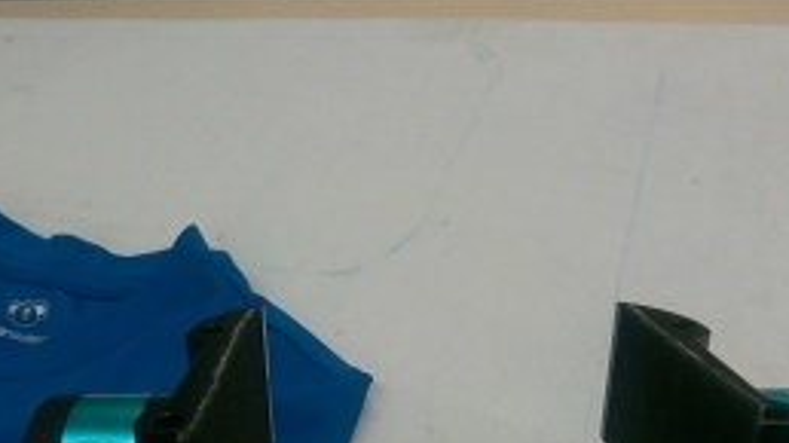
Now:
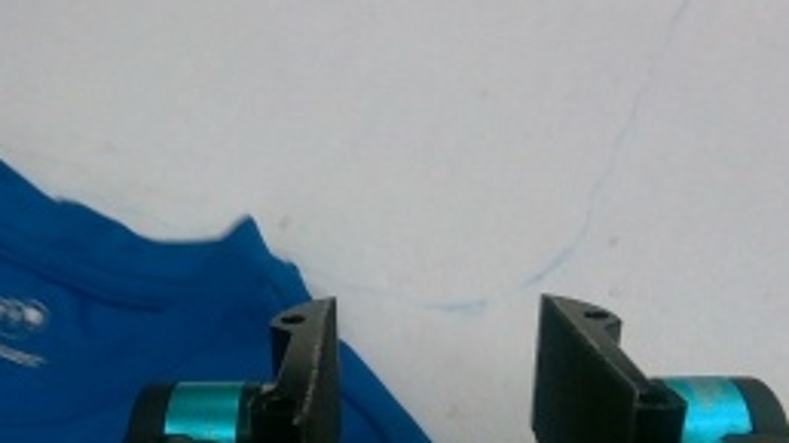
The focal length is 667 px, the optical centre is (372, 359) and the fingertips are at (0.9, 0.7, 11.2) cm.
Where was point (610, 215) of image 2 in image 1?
[444, 207]
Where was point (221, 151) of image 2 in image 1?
[172, 197]
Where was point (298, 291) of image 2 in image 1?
[232, 270]
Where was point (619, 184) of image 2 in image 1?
[450, 190]
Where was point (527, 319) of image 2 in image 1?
[390, 274]
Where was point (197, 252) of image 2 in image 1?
[157, 258]
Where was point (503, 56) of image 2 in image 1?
[372, 119]
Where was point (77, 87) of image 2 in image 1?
[60, 166]
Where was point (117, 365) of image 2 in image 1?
[104, 330]
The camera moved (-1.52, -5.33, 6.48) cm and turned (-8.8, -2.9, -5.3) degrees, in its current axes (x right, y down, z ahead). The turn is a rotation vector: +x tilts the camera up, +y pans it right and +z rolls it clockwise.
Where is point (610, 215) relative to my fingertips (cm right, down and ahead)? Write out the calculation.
In image 1: (444, 207)
Lens distortion: small
Without the rotation = (444, 207) rotated by (8.8, 2.9, 5.3) degrees = (502, 102)
Shift in y = 102 − 215 = -113 px
Pixels from centre = 102 − 359 = -257 px
Depth = (focal length × move down − pixels from centre × move ahead) ÷ shift = (667 × (-5.33) − (-257) × 6.48) ÷ (-113) = (-3555.11 − (-1665.36)) ÷ (-113) = -1889.75 ÷ (-113) = 16.7 cm
Right of the camera = (x − centre x) × depth ÷ focal length = (610 − 372) × 16.7 ÷ 667 = 6.0 cm
Down from the camera = (y − centre y) × depth ÷ focal length = (215 − 359) × 16.7 ÷ 667 = -3.6 cm
Offset = (right, down, depth) − fingertips = (6.0, -3.6, 16.7) − (0.9, 0.7, 11.2) = (5.1, -4.3, 5.5) cm
Would the fingertips close on that exact spot? no
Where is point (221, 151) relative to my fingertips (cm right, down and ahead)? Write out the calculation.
In image 1: (172, 197)
Lens distortion: small
Without the rotation = (172, 197) rotated by (8.8, 2.9, 5.3) degrees = (220, 69)
Shift in y = 69 − 151 = -82 px
Pixels from centre = 69 − 359 = -290 px
Depth = (focal length × move down − pixels from centre × move ahead) ÷ shift = (667 × (-5.33) − (-290) × 6.48) ÷ (-82) = (-3555.11 − (-1879.2)) ÷ (-82) = -1675.91 ÷ (-82) = 20.4 cm
Right of the camera = (x − centre x) × depth ÷ focal length = (221 − 372) × 20.4 ÷ 667 = -4.6 cm
Down from the camera = (y − centre y) × depth ÷ focal length = (151 − 359) × 20.4 ÷ 667 = -6.4 cm
Offset = (right, down, depth) − fingertips = (-4.6, -6.4, 20.4) − (0.9, 0.7, 11.2) = (-5.5, -7.1, 9.2) cm
Would the fingertips close on that exact spot? no
